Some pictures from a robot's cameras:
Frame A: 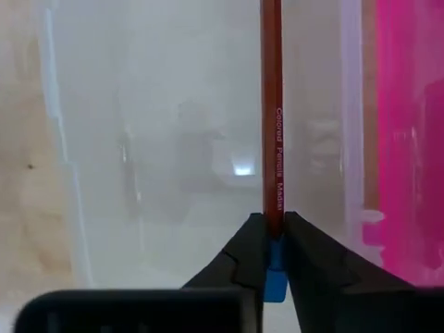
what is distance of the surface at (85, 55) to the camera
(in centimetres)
15.1
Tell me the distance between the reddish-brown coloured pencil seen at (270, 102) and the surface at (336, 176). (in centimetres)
4.0
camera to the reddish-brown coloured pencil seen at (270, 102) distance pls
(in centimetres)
8.9
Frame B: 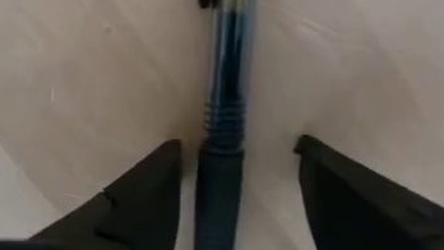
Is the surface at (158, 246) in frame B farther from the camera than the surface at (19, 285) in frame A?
Nope
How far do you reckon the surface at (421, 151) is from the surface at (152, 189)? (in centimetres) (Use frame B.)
5.6
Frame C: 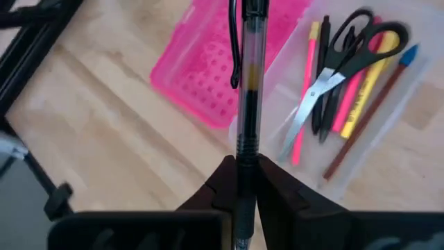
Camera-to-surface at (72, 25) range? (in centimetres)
39.2
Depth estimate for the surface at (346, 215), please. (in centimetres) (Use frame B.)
8.1
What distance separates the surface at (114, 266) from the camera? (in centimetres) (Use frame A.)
17.0
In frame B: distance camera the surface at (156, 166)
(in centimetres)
8.2
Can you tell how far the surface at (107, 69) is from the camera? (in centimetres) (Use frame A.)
14.6
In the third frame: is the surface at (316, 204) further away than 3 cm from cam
Yep
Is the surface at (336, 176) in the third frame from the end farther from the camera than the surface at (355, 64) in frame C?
Nope
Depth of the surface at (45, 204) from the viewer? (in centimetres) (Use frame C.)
34.1
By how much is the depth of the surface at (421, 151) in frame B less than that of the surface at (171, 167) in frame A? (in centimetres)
5.0
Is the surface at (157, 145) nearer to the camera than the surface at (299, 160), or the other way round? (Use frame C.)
surface at (299, 160)
